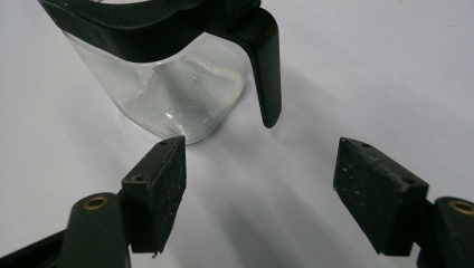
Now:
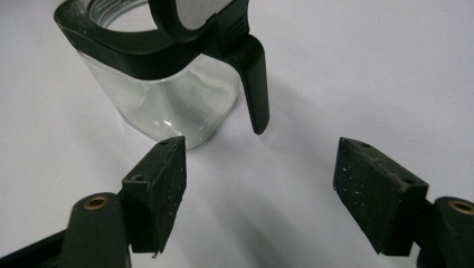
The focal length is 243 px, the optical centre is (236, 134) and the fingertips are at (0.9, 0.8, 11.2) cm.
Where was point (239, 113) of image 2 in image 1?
[247, 104]
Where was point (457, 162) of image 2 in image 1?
out of view
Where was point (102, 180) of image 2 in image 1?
[97, 178]
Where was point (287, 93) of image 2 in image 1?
[301, 83]
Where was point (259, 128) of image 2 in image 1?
[270, 121]
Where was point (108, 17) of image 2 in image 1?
out of view
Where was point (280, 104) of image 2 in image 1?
[292, 95]
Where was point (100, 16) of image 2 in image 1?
out of view
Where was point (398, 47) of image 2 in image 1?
[424, 30]
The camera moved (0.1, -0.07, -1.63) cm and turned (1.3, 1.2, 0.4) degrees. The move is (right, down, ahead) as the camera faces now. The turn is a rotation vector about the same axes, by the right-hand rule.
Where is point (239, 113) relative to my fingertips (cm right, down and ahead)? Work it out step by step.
Same point in image 1: (247, 104)
Lens distortion: small
Corrected for the turn = (247, 104) rotated by (-1.3, -1.2, -0.4) degrees = (242, 110)
Disparity in x = 242 - 239 = 3 px, too small to triangulate
Depth by eye ≈ 17.4 cm
Right of the camera = (x - centre x) * depth / focal length = (239 - 236) * 17.4 / 243 = 0.2 cm
Down from the camera = (y - centre y) * depth / focal length = (113 - 134) * 17.4 / 243 = -1.5 cm
From the fingertips = (right, down, depth) - fingertips = (0.2, -1.5, 17.4) - (0.9, 0.8, 11.2) = (-0.7, -2.3, 6.2) cm
Between the fingers? no
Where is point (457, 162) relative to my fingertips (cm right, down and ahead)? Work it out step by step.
Same point in image 1: out of view, so can't triangulate
Depth by eye ≈ 14.3 cm
Right of the camera ≈ 13.2 cm
Down from the camera ≈ 1.7 cm
From the fingertips = (right, down, depth) - fingertips = (13.2, 1.7, 14.3) - (0.9, 0.8, 11.2) = (12.3, 0.9, 3.1) cm
Between the fingers? no
